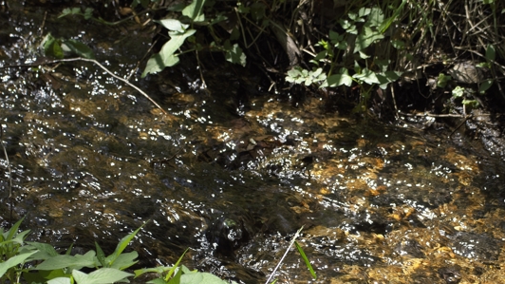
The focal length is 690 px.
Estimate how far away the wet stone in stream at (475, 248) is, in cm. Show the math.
Endpoints: (451, 243), (500, 248)
True size ≈ 21.8 cm
Apparent size = √((500 − 451)² + (248 − 243)²) = 49 px
Distance = focal length × true size ÷ apparent size = 690 × 21.8 ÷ 49 = 307.0 cm
